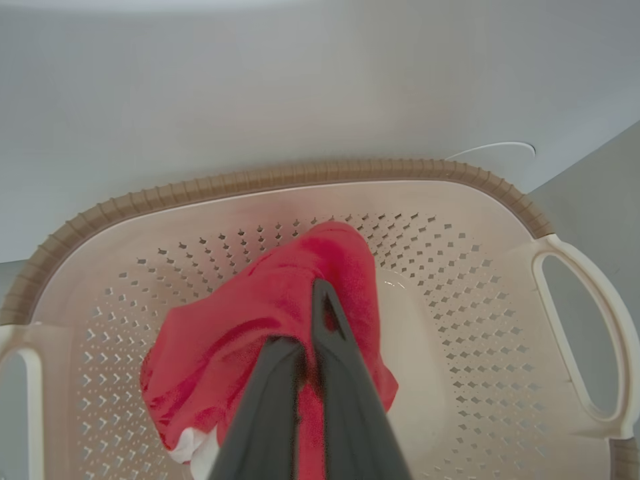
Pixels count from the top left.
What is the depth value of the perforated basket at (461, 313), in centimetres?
around 26.2cm
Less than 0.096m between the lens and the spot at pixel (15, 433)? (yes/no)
no
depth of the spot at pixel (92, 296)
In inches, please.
around 7.2in
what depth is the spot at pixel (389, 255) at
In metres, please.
around 0.304m
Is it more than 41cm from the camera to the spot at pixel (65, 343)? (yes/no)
no
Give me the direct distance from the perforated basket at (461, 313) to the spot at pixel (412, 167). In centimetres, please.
around 12.9cm
